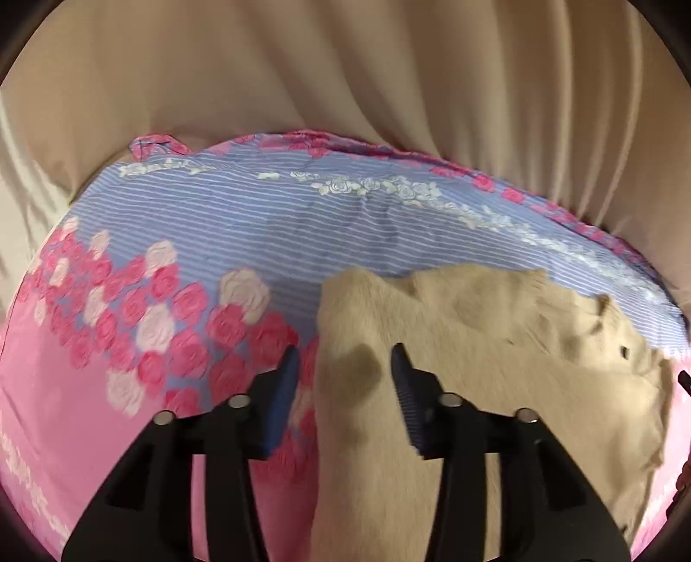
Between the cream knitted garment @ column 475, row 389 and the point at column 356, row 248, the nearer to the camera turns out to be the cream knitted garment @ column 475, row 389.
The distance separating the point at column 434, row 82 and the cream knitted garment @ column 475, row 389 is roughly 274 mm.
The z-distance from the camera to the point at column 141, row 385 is 135 mm.
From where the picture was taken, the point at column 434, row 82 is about 201 mm away.
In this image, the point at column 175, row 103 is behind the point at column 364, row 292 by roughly 94 mm.
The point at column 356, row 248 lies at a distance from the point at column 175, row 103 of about 312 mm.
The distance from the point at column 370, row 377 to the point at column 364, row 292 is 45 mm.
